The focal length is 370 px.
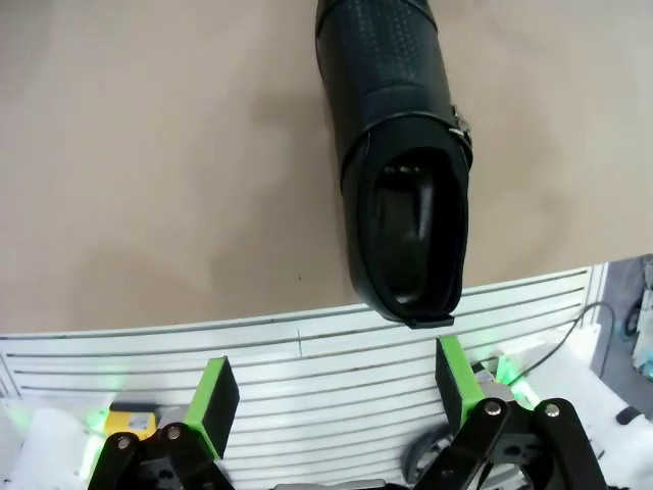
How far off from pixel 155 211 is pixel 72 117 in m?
0.100

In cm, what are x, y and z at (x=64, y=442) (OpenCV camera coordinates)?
(-38.1, 27.7, 38.7)

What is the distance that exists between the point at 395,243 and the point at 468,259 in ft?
0.409

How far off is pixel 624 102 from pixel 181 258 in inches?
18.25

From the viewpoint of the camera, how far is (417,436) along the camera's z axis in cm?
55.6

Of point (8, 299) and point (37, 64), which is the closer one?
point (37, 64)

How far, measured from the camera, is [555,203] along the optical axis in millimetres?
305

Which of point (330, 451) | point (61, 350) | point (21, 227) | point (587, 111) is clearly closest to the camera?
point (21, 227)

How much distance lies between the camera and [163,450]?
83 millimetres

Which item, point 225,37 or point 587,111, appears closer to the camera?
point 225,37

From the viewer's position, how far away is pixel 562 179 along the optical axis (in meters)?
0.298

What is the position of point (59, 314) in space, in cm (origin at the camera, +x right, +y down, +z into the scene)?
(-23.3, 5.6, 25.9)

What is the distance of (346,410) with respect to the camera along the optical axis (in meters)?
0.512

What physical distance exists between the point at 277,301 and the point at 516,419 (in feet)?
0.717

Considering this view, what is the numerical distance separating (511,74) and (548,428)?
11.11 inches

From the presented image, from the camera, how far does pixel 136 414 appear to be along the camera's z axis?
0.429 metres

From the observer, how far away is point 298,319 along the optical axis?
45.0 cm

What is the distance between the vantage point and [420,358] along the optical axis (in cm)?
50.1

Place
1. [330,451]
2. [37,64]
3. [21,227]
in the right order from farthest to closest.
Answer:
[330,451]
[21,227]
[37,64]

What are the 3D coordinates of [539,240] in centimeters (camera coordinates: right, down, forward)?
(20.1, -1.0, 31.4)

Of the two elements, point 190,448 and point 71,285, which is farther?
point 71,285

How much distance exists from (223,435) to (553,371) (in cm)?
56.8

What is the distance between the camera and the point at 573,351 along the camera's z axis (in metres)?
0.530
